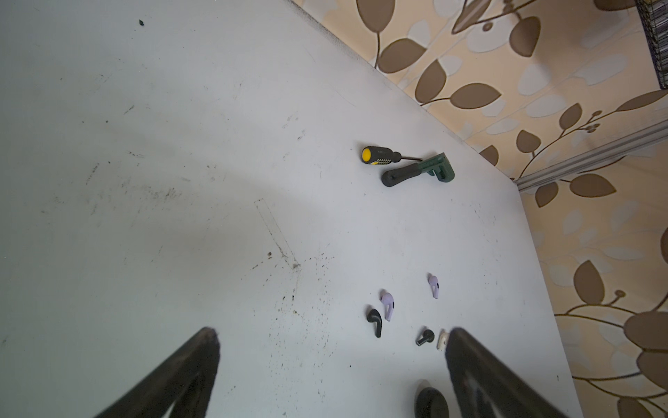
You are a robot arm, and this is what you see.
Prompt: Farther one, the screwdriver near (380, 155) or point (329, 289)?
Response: screwdriver near (380, 155)

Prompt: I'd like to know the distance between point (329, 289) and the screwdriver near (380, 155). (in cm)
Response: 21.2

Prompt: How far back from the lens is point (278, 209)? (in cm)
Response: 27.6

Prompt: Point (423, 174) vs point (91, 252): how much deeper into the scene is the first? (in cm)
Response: 30.9

